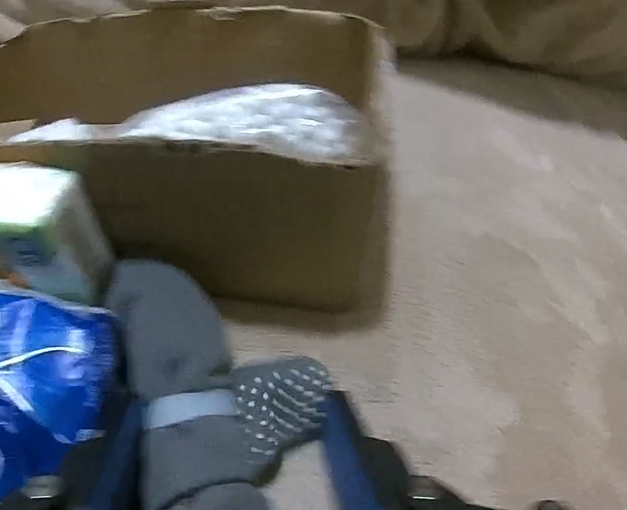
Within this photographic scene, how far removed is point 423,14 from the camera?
301 mm

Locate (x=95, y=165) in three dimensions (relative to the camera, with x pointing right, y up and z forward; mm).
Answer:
(-60, 26, 114)

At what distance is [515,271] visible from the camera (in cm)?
17.0

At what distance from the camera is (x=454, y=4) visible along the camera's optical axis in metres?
0.299

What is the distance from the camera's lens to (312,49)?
0.203 meters

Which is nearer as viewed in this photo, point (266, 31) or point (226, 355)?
point (226, 355)

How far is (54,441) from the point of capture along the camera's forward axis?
9.0 centimetres

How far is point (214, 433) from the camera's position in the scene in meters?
0.100

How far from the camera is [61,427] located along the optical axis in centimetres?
9.2

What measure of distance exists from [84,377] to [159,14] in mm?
182

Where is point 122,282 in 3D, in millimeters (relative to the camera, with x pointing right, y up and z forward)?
(-56, -8, 124)

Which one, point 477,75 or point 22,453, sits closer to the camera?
point 22,453

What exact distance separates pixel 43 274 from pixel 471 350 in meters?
0.138

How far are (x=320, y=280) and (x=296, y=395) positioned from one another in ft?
0.134

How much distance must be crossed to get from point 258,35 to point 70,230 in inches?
5.58

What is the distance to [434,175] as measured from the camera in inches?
8.45

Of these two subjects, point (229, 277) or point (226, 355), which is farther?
point (229, 277)
